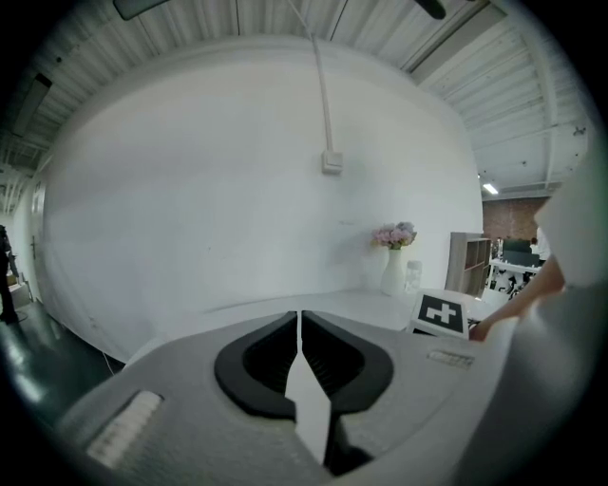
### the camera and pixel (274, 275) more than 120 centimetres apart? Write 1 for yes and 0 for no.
0

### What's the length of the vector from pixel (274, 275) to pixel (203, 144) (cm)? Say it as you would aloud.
sixty-seven centimetres

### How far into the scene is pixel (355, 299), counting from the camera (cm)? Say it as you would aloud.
fifty-four centimetres

